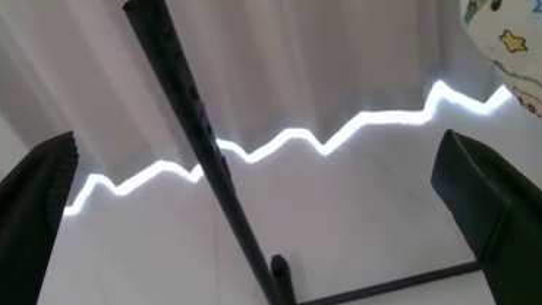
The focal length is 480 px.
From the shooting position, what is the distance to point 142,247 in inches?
44.38

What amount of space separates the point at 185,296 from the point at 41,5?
684 millimetres

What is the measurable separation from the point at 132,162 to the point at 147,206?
129 millimetres

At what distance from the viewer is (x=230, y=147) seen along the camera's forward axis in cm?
125.2

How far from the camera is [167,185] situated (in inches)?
48.51

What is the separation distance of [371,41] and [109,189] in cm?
76.8

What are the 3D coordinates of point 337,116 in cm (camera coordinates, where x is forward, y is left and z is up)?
(125.0, -16.4, 9.1)

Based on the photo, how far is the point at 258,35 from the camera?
108.0cm

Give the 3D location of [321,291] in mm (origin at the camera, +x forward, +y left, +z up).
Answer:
(983, -99, -283)

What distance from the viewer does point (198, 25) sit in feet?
3.356

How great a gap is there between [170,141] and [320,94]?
1.284 ft

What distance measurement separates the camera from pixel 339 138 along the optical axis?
123.9 centimetres

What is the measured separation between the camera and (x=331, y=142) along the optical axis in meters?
1.231

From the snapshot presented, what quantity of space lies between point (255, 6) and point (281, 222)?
19.05 inches

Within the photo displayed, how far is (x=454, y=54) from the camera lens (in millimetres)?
1202

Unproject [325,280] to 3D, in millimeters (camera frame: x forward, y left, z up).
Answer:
(1000, -109, -266)

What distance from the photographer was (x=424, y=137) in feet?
3.920

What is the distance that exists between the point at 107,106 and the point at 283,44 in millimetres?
440
